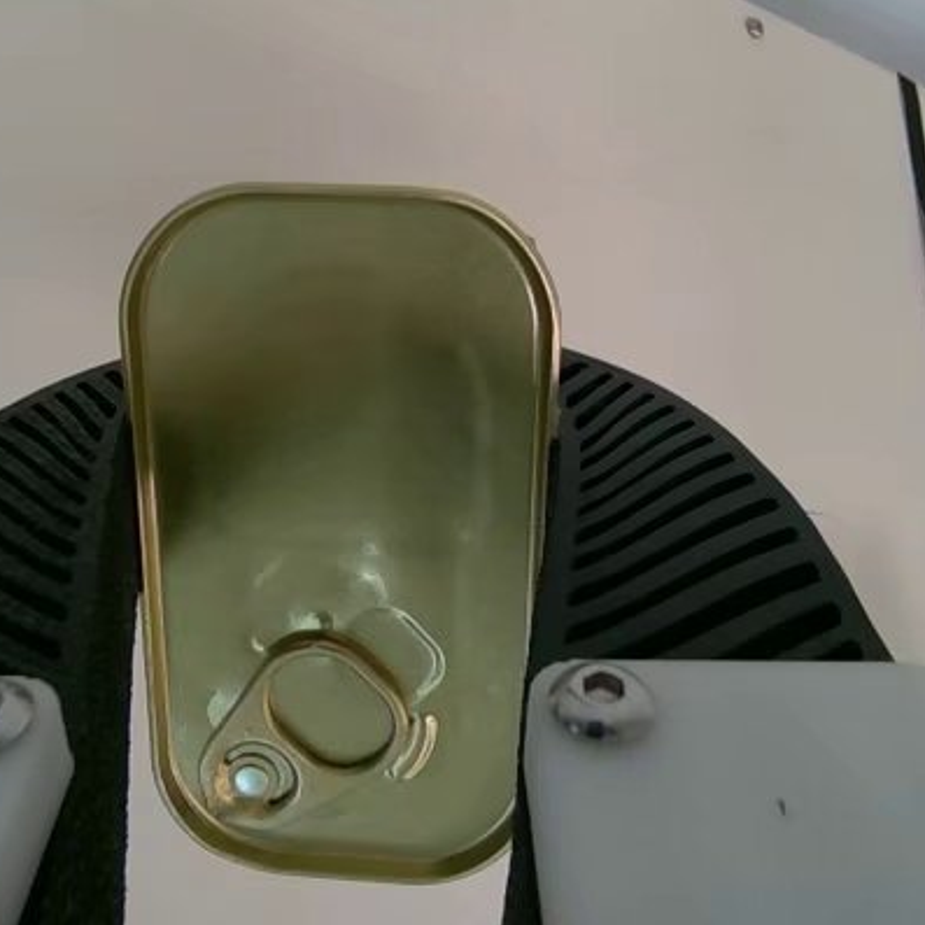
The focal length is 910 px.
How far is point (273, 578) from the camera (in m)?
0.120
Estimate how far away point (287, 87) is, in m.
0.390
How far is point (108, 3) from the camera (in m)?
0.354
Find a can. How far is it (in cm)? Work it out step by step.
Pixel: (343, 346)
Opposite edges: (340, 187), (340, 874)
Apparent size = 874 - 187 = 687 px
Actual size ≈ 9.3 cm
Depth = focal length * actual size / apparent size = 910 * 9.3 / 687 = 12.3 cm
